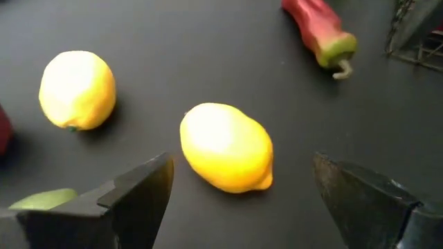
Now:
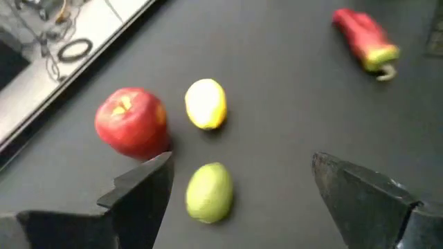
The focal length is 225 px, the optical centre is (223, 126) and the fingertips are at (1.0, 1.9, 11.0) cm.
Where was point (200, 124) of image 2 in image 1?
[57, 120]
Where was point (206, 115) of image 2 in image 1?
[68, 106]
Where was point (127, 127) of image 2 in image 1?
out of view
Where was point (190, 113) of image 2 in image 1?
[44, 102]
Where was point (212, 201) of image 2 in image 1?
out of view
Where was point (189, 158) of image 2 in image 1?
[42, 171]
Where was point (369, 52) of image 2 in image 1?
[324, 40]
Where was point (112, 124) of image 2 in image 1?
out of view
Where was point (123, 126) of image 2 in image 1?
out of view
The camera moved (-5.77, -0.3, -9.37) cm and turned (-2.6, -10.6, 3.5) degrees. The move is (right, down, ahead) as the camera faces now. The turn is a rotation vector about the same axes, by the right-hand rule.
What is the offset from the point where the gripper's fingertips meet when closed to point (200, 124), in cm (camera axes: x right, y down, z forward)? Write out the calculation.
Match in image 1: (57, 120)
Lens distortion: small
Corrected for the turn = (57, 120) rotated by (2.6, 10.6, -3.5) degrees = (114, 119)
Shift in x = 114 - 200 = -86 px
Pixels from centre = 114 - 223 = -109 px
Depth = (focal length · move right - pixels from centre · move ahead) / shift = (225 · (-5.77) - (-109) · (-9.37)) / (-86) = (-1298.25 - 1021.33) / (-86) = -2319.58 / (-86) = 27.0 cm
Right of the camera = (x - centre x) · depth / focal length = (200 - 223) · 27.0 / 225 = -2.8 cm
Down from the camera = (y - centre y) · depth / focal length = (124 - 126) · 27.0 / 225 = -0.2 cm
Offset = (right, down, depth) - fingertips = (-2.8, -0.2, 27.0) - (1.0, 1.9, 11.0) = (-3.8, -2.1, 16.0) cm
Between the fingers? no
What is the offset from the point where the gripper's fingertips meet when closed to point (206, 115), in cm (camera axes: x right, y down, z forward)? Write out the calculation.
Match in image 1: (68, 106)
Lens distortion: small
Corrected for the turn = (68, 106) rotated by (2.6, 10.6, -3.5) degrees = (121, 106)
Shift in x = 121 - 206 = -85 px
Pixels from centre = 121 - 223 = -102 px
Depth = (focal length · move right - pixels from centre · move ahead) / shift = (225 · (-5.77) - (-102) · (-9.37)) / (-85) = (-1298.25 - 955.74) / (-85) = -2253.99 / (-85) = 26.5 cm
Right of the camera = (x - centre x) · depth / focal length = (206 - 223) · 26.5 / 225 = -2.0 cm
Down from the camera = (y - centre y) · depth / focal length = (115 - 126) · 26.5 / 225 = -1.3 cm
Offset = (right, down, depth) - fingertips = (-2.0, -1.3, 26.5) - (1.0, 1.9, 11.0) = (-3.0, -3.2, 15.5) cm
Between the fingers? no
